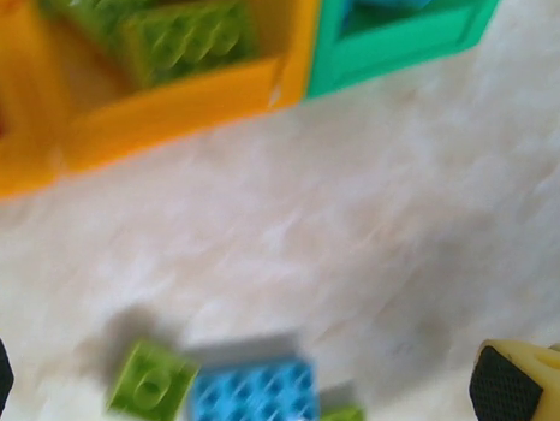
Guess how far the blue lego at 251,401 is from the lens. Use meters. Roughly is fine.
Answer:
0.23m
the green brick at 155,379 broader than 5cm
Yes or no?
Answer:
no
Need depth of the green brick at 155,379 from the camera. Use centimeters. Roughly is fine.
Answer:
21cm
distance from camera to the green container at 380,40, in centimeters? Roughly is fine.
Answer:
24cm
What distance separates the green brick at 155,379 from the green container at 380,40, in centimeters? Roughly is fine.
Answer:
19cm
